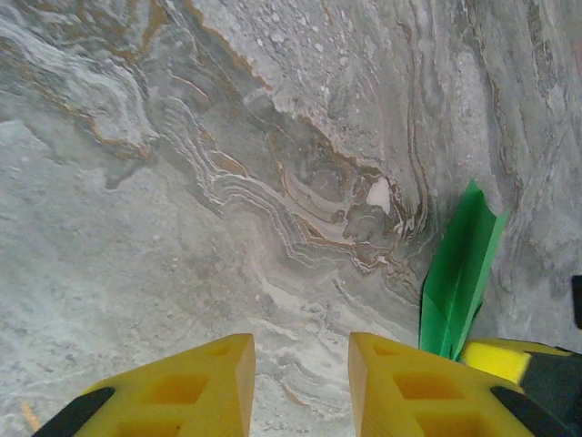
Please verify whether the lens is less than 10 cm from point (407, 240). No
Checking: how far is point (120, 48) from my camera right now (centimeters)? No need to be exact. Roughly 11 cm from the viewpoint.
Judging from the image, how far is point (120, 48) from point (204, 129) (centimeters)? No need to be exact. Around 4 cm, point to point.
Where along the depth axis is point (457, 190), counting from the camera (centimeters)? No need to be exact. Roughly 25 cm from the viewpoint.
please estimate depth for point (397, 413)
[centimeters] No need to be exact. I'd estimate 6 cm.
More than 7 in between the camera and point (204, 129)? No
